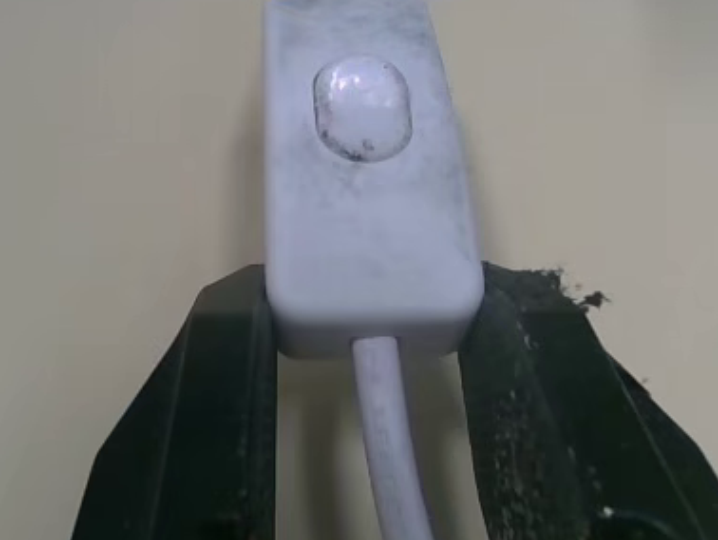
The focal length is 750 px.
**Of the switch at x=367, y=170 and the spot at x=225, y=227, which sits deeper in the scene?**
The spot at x=225, y=227, by depth.

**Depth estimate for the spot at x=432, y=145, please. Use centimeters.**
About 9.2 cm.

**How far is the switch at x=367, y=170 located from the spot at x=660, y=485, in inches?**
Estimated: 1.8 in.

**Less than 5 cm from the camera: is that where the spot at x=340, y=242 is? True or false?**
False

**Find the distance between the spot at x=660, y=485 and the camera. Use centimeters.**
I'd estimate 6.6 cm.

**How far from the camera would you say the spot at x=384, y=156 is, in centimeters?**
Depth: 9.0 cm.

